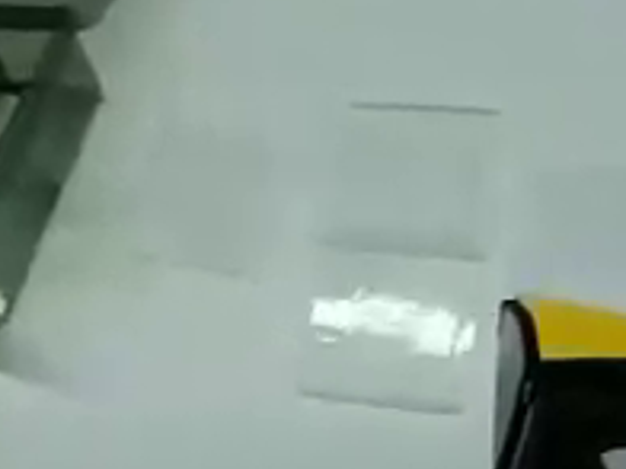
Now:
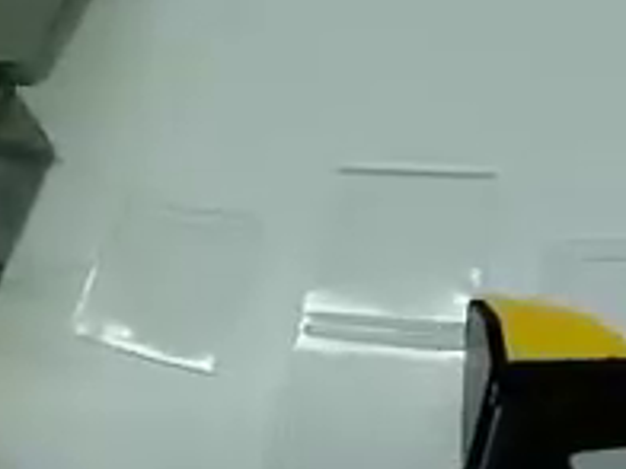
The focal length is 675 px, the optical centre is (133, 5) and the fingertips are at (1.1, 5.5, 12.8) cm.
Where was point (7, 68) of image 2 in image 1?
[67, 13]
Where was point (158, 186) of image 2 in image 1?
[194, 122]
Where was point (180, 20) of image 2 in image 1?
out of view
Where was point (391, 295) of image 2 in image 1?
[406, 213]
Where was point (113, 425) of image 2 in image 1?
[159, 331]
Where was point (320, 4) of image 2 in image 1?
out of view
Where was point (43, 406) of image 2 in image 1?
[93, 318]
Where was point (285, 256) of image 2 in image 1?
[310, 182]
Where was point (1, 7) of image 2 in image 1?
out of view
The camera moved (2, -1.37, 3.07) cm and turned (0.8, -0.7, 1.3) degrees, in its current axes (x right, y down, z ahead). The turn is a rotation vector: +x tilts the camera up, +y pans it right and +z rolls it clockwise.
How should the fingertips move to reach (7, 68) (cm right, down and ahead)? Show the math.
In image 1: (67, 13)
Lens distortion: small
Without the rotation = (67, 13) rotated by (-0.8, 0.7, -1.3) degrees = (76, 24)
Parallax in x = 76 - 7 = 69 px
Pixels from centre = 76 - 133 = -57 px
Depth = (focal length · move right - pixels from centre · move ahead) / parallax = (675 · 2 - (-57) · 3.07) / 69 = (1350 - (-174.99)) / 69 = 1524.99 / 69 = 22.1 cm
Right of the camera = (x - centre x) · depth / focal length = (7 - 133) · 22.1 / 675 = -4.1 cm
Down from the camera = (y - centre y) · depth / focal length = (68 - 5) · 22.1 / 675 = 2.1 cm
From the fingertips = (right, down, depth) - fingertips = (-4.1, 2.1, 22.1) - (1.1, 5.5, 12.8) = (-5.2, -3.4, 9.3) cm
Between the fingers? no
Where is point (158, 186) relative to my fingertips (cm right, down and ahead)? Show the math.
In image 1: (194, 122)
Lens distortion: small
Without the rotation = (194, 122) rotated by (-0.8, 0.7, -1.3) degrees = (205, 130)
Parallax in y = 130 - 186 = -56 px
Pixels from centre = 130 - 5 = 125 px
Depth = (focal length · move down - pixels from centre · move ahead) / parallax = (675 · (-1.37) - 125 · 3.07) / (-56) = (-924.75 - 383.75) / (-56) = -1308.5 / (-56) = 23.4 cm
Right of the camera ≈ 0.9 cm
Down from the camera ≈ 6.5 cm
From the fingertips = (right, down, depth) - fingertips = (0.9, 6.5, 23.4) - (1.1, 5.5, 12.8) = (-0.2, 1.0, 10.6) cm
Between the fingers? no
